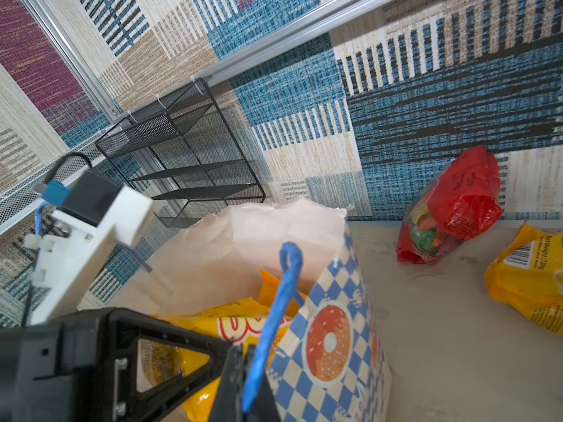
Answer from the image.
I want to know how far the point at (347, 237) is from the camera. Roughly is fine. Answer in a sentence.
The photo places the point at (347, 237) at a depth of 0.22 m.
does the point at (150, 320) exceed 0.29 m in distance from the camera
No
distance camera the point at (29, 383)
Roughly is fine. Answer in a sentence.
The depth of the point at (29, 383) is 0.09 m.
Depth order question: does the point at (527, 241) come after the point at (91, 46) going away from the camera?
No
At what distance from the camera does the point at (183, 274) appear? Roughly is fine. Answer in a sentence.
The point at (183, 274) has a depth from the camera of 0.29 m.
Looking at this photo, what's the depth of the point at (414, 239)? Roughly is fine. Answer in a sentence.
The point at (414, 239) has a depth from the camera of 0.45 m.
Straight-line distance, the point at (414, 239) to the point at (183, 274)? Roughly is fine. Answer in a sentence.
The Euclidean distance from the point at (414, 239) to the point at (183, 274) measures 0.36 m.
